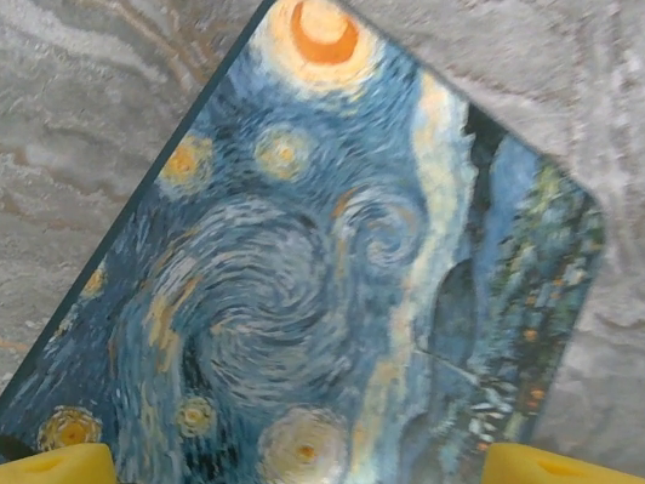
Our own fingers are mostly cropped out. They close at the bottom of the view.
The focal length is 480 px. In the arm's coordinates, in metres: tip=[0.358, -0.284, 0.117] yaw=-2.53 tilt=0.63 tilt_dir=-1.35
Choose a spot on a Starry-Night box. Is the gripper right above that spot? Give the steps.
Starry-Night box: pixel (297, 279)
Going straight down, the gripper lands at: (269, 446)
Error right in the image ≈ 0.006 m
Error up in the image ≈ 0.041 m
Image right, in the arm's axes = (cos(yaw), sin(yaw)) = (cos(-2.53), sin(-2.53)) = (-0.819, -0.574)
Image up, in the arm's axes = (-sin(yaw), cos(yaw)) = (0.574, -0.819)
Move = error right × image right + error up × image up = 0.006 × (-0.819, -0.574) + 0.041 × (0.574, -0.819) = (0.019, -0.037) m
New position = tip + move = (0.358, -0.284) + (0.019, -0.037) = (0.377, -0.321) m
Length of the move = √(0.019² + (-0.037)²) = 0.042 m
Lined up (within 0.02 m)? 0.042 ≥ 0.02, so no
